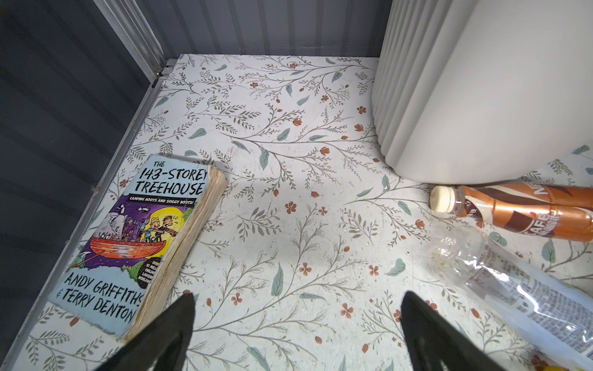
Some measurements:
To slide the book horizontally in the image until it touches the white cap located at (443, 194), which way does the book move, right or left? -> Right.
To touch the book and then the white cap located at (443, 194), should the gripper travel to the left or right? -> Right.
